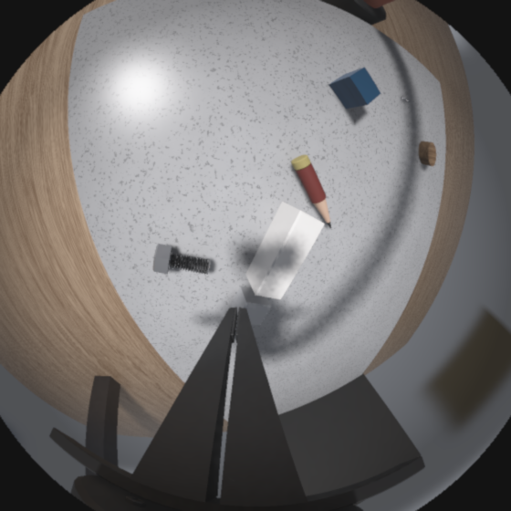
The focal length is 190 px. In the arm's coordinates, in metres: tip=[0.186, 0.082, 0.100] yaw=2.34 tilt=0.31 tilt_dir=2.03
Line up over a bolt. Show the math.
Bolt: pixel (178, 261)
Going straight down, the gripper lands at: (219, 249)
Error right in the image ≈ -0.040 m
Error up in the image ≈ 0.001 m
Image right, in the arm's axes = (cos(yaw), sin(yaw)) = (cos(2.34), sin(2.34)) = (-0.696, 0.718)
Image up, in the arm's axes = (-sin(yaw), cos(yaw)) = (-0.718, -0.696)
Move = error right · image right + error up · image up = -0.040 · (-0.696, 0.718) + 0.001 · (-0.718, -0.696) = (0.027, -0.029) m
New position = tip + move = (0.186, 0.082) + (0.027, -0.029) = (0.213, 0.053) m
Length of the move = √(0.027² + (-0.029)²) = 0.040 m
Lined up before moving (within 0.02 m)? 0.040 ≥ 0.02, so no
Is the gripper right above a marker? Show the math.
Marker: pixel (311, 184)
Going straight down, the gripper lands at: (219, 249)
Error right in the image ≈ 0.086 m
Error up in the image ≈ 0.063 m
Image right, in the arm's axes = (cos(yaw), sin(yaw)) = (cos(2.34), sin(2.34)) = (-0.696, 0.718)
Image up, in the arm's axes = (-sin(yaw), cos(yaw)) = (-0.718, -0.696)
Move = error right · image right + error up · image up = 0.086 · (-0.696, 0.718) + 0.063 · (-0.718, -0.696) = (-0.105, 0.018) m
New position = tip + move = (0.186, 0.082) + (-0.105, 0.018) = (0.081, 0.100) m
Length of the move = √((-0.105)² + 0.018²) = 0.107 m
Lined up (within 0.02 m)? 0.107 ≥ 0.02, so no
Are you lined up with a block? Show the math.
Block: pixel (282, 251)
Going straight down, the gripper lands at: (219, 249)
Error right in the image ≈ 0.049 m
Error up in the image ≈ 0.010 m
Image right, in the arm's axes = (cos(yaw), sin(yaw)) = (cos(2.34), sin(2.34)) = (-0.696, 0.718)
Image up, in the arm's axes = (-sin(yaw), cos(yaw)) = (-0.718, -0.696)
Move = error right · image right + error up · image up = 0.049 · (-0.696, 0.718) + 0.010 · (-0.718, -0.696) = (-0.041, 0.028) m
New position = tip + move = (0.186, 0.082) + (-0.041, 0.028) = (0.145, 0.110) m
Length of the move = √((-0.041)² + 0.028²) = 0.050 m
Lined up (within 0.02 m)? 0.050 ≥ 0.02, so no
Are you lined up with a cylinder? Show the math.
Cylinder: pixel (427, 153)
Going straight down, the gripper lands at: (219, 249)
Error right in the image ≈ 0.327 m
Error up in the image ≈ 0.145 m
Image right, in the arm's axes = (cos(yaw), sin(yaw)) = (cos(2.34), sin(2.34)) = (-0.696, 0.718)
Image up, in the arm's axes = (-sin(yaw), cos(yaw)) = (-0.718, -0.696)
Move = error right · image right + error up · image up = 0.327 · (-0.696, 0.718) + 0.145 · (-0.718, -0.696) = (-0.332, 0.134) m
New position = tip + move = (0.186, 0.082) + (-0.332, 0.134) = (-0.146, 0.216) m
Length of the move = √((-0.332)² + 0.134²) = 0.358 m
Lined up (within 0.02 m)? 0.358 ≥ 0.02, so no
